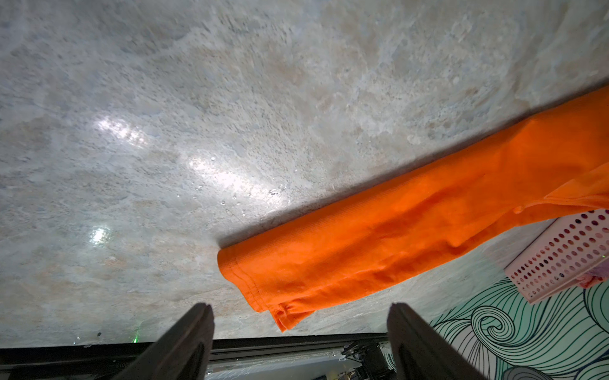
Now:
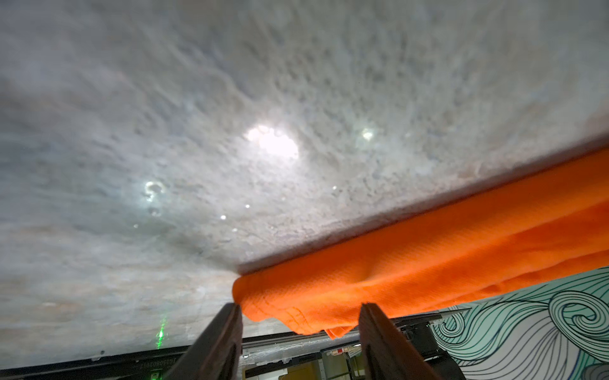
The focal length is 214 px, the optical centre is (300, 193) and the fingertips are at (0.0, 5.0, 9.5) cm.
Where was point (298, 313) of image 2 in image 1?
[253, 285]
